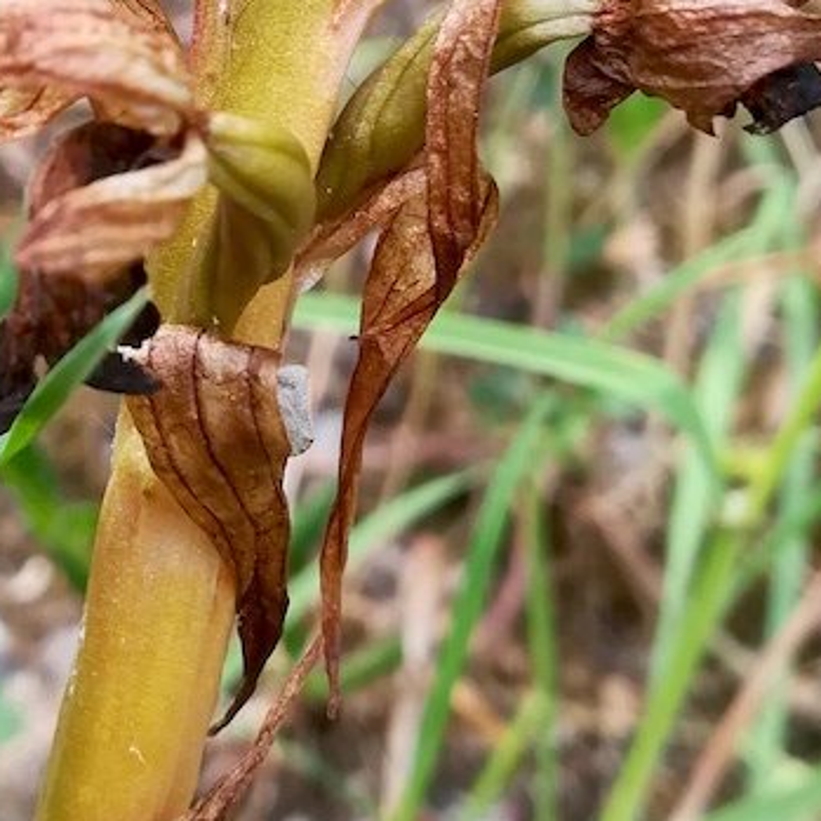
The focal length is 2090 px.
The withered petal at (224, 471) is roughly 7 mm across.
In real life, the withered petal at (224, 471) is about 19 mm long.
